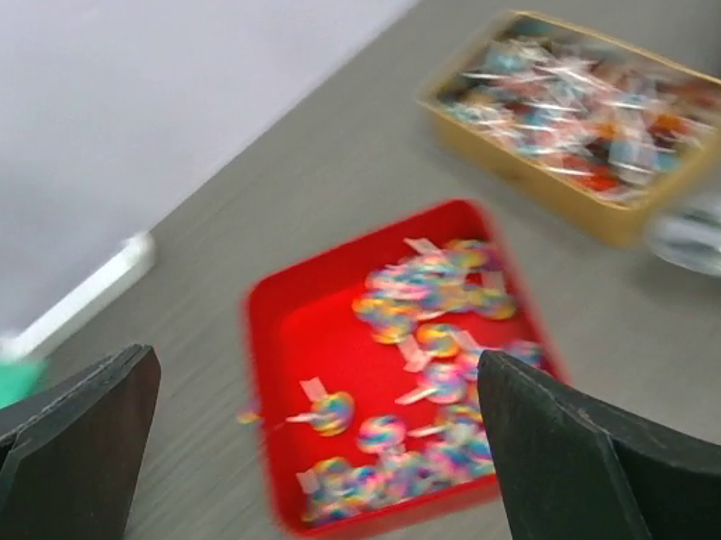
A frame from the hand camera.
Q1. In this picture, the shiny metal scoop at (717, 235) is left of the gripper or right? Return JSON.
A1. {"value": "right"}

Q2. How far must I push the gripper forward so the fingertips line up with the shiny metal scoop at (717, 235)? Give it in centimetres. Return JSON.
A2. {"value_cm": 13.4}

